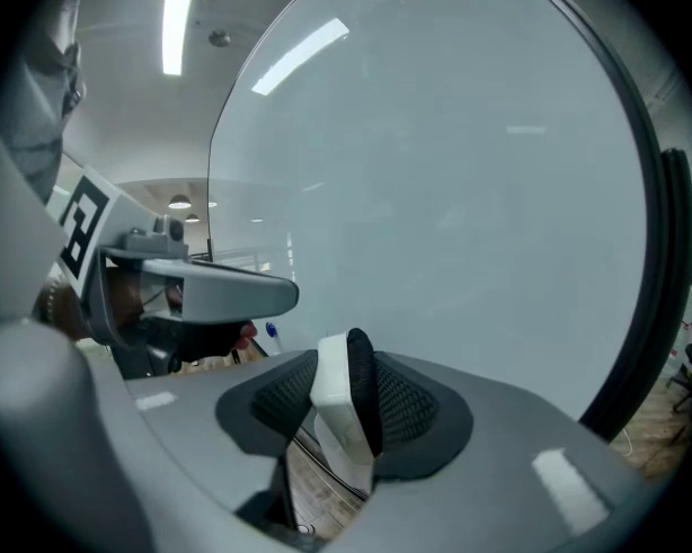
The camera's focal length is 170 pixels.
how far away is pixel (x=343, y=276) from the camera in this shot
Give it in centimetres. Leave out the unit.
15.3
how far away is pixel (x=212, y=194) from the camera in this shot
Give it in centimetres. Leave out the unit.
56.1
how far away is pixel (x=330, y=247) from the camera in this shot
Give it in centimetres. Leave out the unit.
15.7
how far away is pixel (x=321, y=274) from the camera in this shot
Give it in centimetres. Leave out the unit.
17.3
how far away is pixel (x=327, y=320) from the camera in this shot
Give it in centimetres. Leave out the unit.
18.2
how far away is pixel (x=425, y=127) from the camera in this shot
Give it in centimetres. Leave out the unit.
7.9
